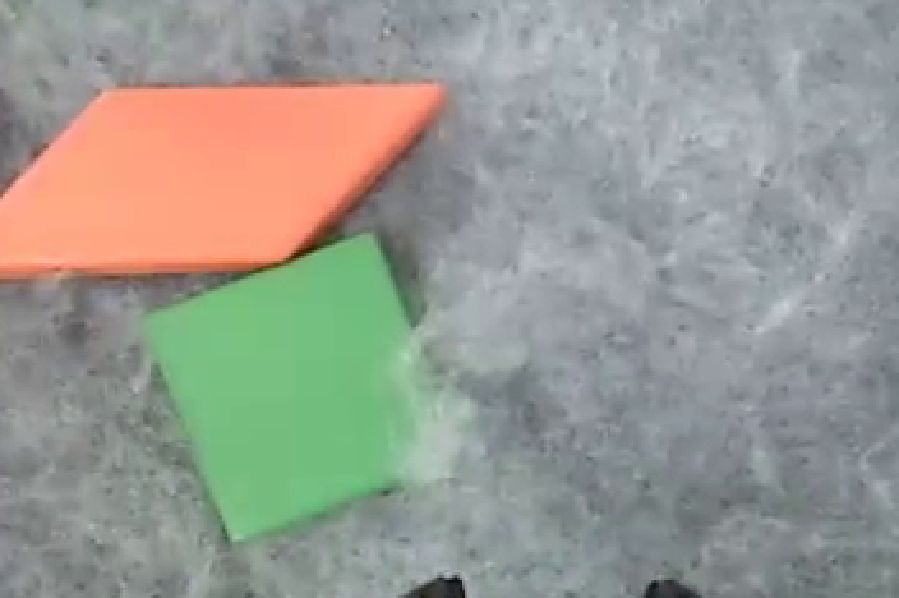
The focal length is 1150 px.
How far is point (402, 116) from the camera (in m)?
0.17
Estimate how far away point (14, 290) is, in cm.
17.1
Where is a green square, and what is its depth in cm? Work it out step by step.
Position in the image: (287, 382)
Edge pixels: (257, 274), (342, 502)
Span in pixels = √((342 − 257)² + (502 − 274)²) = 243 px
Actual span ≈ 3.5 cm
Distance = focal length × actual span / span in pixels = 1150 × 3.5 / 243 = 16.6 cm
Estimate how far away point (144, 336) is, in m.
0.17
